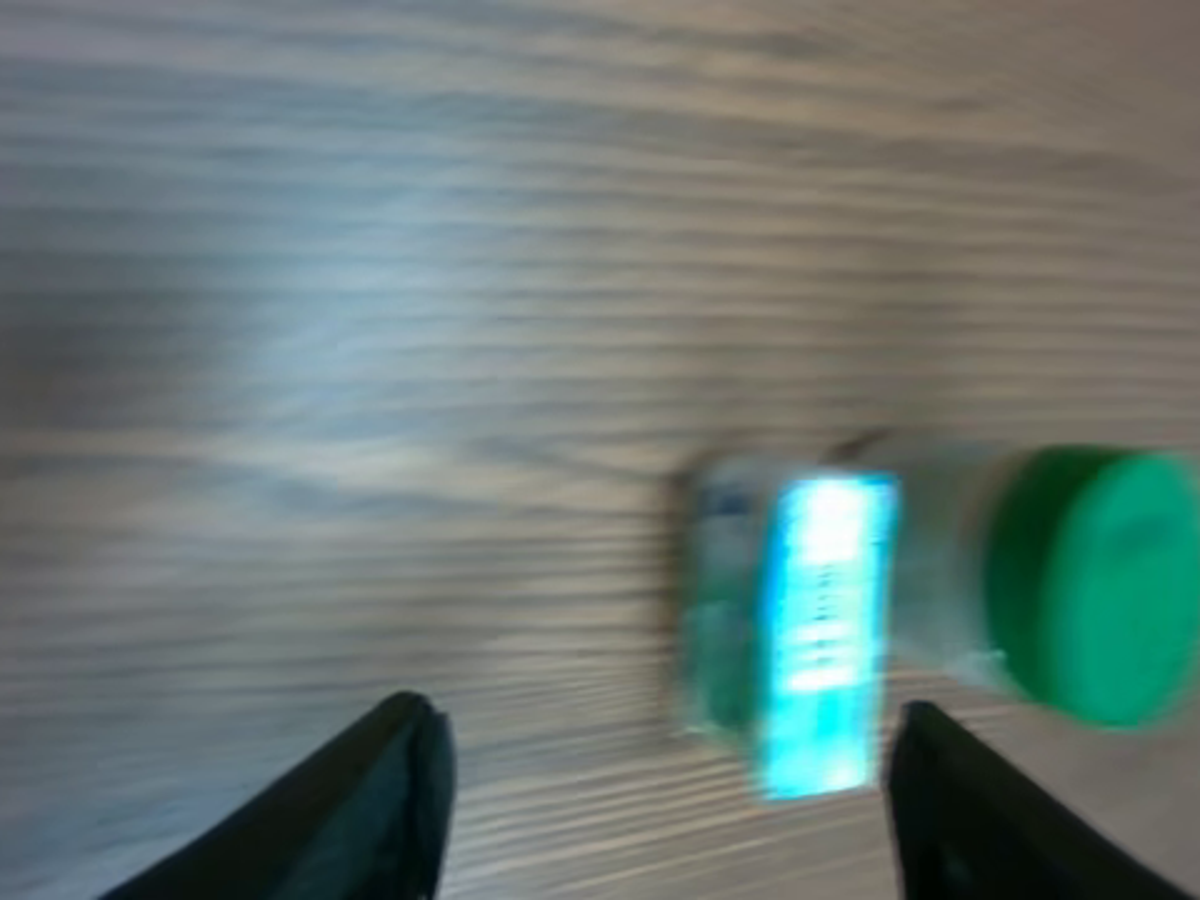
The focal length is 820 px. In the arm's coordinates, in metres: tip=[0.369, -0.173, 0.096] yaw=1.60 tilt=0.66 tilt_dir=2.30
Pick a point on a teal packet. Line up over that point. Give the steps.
Teal packet: at (788, 521)
Going straight down, the gripper lands at: (418, 578)
Gap right in the image ≈ 0.066 m
Gap up in the image ≈ 0.015 m
Image right, in the arm's axes = (cos(yaw), sin(yaw)) = (cos(1.60), sin(1.60)) = (-0.029, 1.000)
Image up, in the arm's axes = (-sin(yaw), cos(yaw)) = (-1.000, -0.029)
Move = gap right × image right + gap up × image up = 0.066 × (-0.029, 1.000) + 0.015 × (-1.000, -0.029) = (-0.017, 0.066) m
New position = tip + move = (0.369, -0.173) + (-0.017, 0.066) = (0.352, -0.107) m
Length of the move = √((-0.017)² + 0.066²) = 0.068 m
Lined up before moving (within 0.02 m)? 0.068 ≥ 0.02, so no
